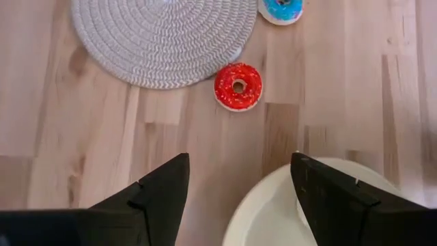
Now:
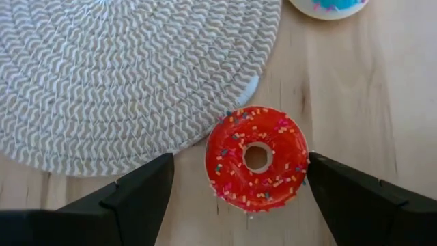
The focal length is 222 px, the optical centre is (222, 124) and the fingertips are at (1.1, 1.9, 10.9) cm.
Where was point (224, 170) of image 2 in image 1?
[223, 86]
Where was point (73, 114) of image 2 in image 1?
[147, 56]
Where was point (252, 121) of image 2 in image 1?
[239, 68]
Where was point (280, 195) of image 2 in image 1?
[246, 102]
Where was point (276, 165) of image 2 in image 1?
[246, 90]
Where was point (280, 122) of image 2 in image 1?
[251, 71]
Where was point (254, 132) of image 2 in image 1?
[239, 73]
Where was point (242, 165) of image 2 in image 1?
[231, 87]
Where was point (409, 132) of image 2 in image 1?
[313, 83]
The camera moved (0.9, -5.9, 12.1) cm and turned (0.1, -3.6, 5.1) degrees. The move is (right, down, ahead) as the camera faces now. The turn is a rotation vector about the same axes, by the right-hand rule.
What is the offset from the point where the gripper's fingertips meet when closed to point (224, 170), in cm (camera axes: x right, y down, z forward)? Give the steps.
Same point in image 1: (223, 86)
Lens distortion: small
With the camera's turn undone = (223, 86) rotated by (-0.1, 3.6, -5.1) degrees = (234, 86)
Shift in y = 86 − 170 = -84 px
Pixels from centre = 86 − 124 = -38 px
Depth = (focal length × move down − pixels from centre × move ahead) / shift = (222 × (-5.9) − (-38) × 12.1) / (-84) = (-1309.8 − (-459.8)) / (-84) = -850 / (-84) = 10.1 cm
Right of the camera = (x − centre x) × depth / focal length = (224 − 222) × 10.1 / 222 = 0.1 cm
Down from the camera = (y − centre y) × depth / focal length = (170 − 124) × 10.1 / 222 = 2.1 cm
From the fingertips = (right, down, depth) − fingertips = (0.1, 2.1, 10.1) − (1.1, 1.9, 10.9) = (-1.0, 0.2, -0.8) cm
Between the fingers? yes
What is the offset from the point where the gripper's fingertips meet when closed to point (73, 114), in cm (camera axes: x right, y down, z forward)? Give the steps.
Same point in image 1: (147, 56)
Lens distortion: small
With the camera's turn undone = (147, 56) rotated by (-0.1, 3.6, -5.1) degrees = (157, 64)
Shift in x = 157 − 73 = 84 px
Pixels from centre = 157 − 222 = -65 px
Depth = (focal length × move right − pixels from centre × move ahead) / shift = (222 × 0.9 − (-65) × 12.1) / 84 = (199.8 − (-786.5)) / 84 = 986.3 / 84 = 11.7 cm
Right of the camera = (x − centre x) × depth / focal length = (73 − 222) × 11.7 / 222 = -7.9 cm
Down from the camera = (y − centre y) × depth / focal length = (114 − 124) × 11.7 / 222 = -0.5 cm
From the fingertips = (right, down, depth) − fingertips = (-7.9, -0.5, 11.7) − (1.1, 1.9, 10.9) = (-9.0, -2.4, 0.8) cm
Between the fingers? no
